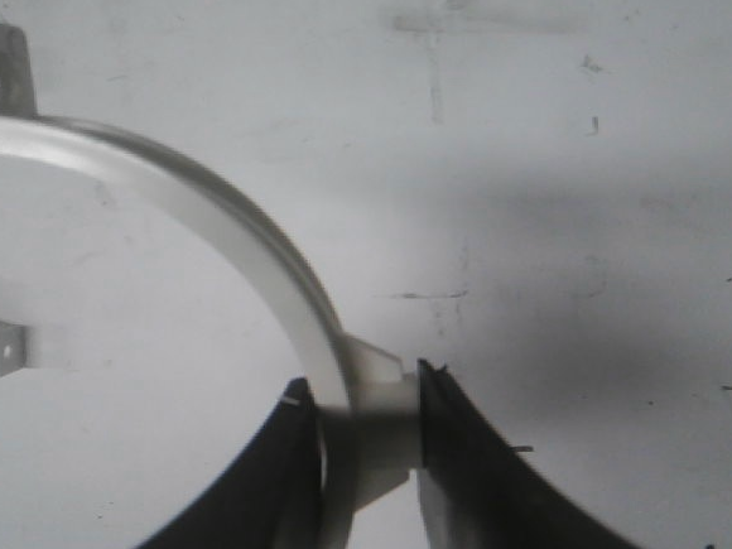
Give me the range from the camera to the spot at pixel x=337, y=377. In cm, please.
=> It's 10.4 centimeters away.
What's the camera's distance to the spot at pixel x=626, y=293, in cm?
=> The depth is 27.5 centimeters.
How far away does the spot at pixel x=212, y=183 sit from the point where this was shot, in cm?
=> The spot at pixel x=212, y=183 sits about 10.6 centimeters away.
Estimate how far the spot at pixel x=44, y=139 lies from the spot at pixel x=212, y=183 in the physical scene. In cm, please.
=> 2.6 centimeters or so.
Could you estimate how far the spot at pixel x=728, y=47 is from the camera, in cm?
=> Approximately 26.3 centimeters.
